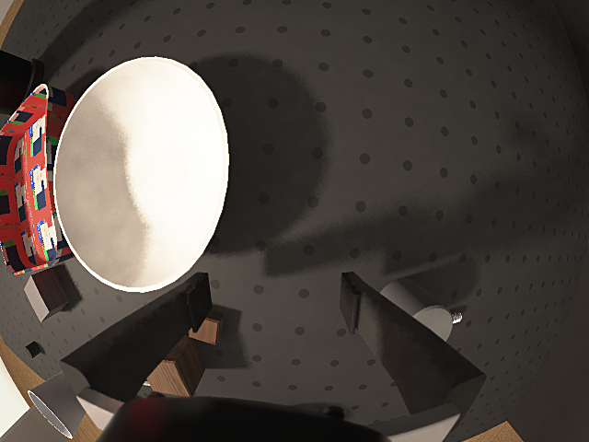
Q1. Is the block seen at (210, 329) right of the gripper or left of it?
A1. Left.

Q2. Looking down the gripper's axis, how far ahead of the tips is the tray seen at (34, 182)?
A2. 3.8 cm.

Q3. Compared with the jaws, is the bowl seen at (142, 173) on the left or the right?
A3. Left.

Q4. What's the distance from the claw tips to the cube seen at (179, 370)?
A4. 10.3 cm.

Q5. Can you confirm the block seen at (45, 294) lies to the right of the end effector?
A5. No.

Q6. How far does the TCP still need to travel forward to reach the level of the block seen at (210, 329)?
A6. 1.9 cm.

